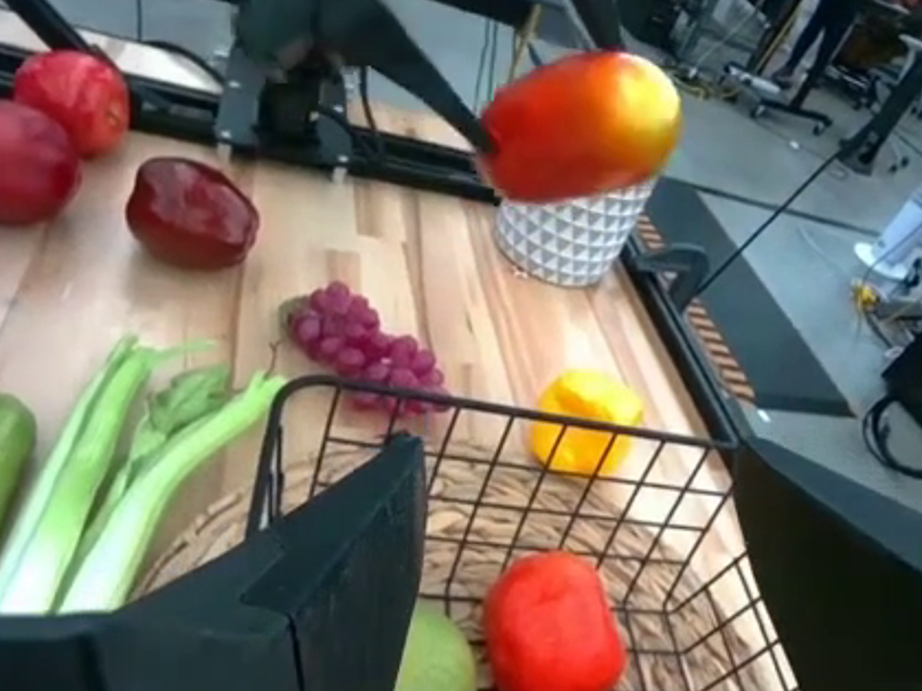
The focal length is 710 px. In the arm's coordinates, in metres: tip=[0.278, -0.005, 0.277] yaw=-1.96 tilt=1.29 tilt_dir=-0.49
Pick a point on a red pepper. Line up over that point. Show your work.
Red pepper: at (556, 652)
Spot straight below the gripper: below the picture
Offset right in the picture ≈ 0.085 m
Offset up in the picture ≈ 0.100 m
Picture right, in the arm's axes = (cos(yaw), sin(yaw)) = (cos(-1.96), sin(-1.96)) = (-0.379, -0.925)
Picture up, in the arm's axes = (-sin(yaw), cos(yaw)) = (0.925, -0.379)
Move = offset right × picture right + offset up × picture up = 0.085 × (-0.379, -0.925) + 0.100 × (0.925, -0.379) = (0.060, -0.117) m
New position = tip + move = (0.278, -0.005) + (0.060, -0.117) = (0.338, -0.122) m
Length of the move = √(0.060² + (-0.117)²) = 0.131 m
Already lined up (within 0.02 m)? 0.131 ≥ 0.02, so no
